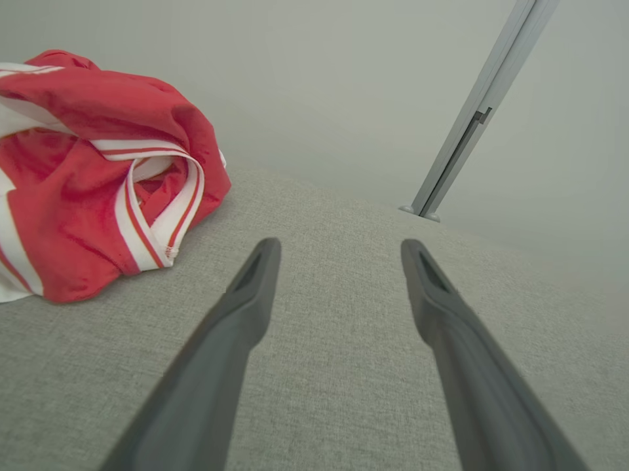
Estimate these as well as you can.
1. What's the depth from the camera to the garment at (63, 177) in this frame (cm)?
20.6 cm
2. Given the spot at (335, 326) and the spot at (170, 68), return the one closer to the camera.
the spot at (335, 326)
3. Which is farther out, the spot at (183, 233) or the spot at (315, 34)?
the spot at (315, 34)
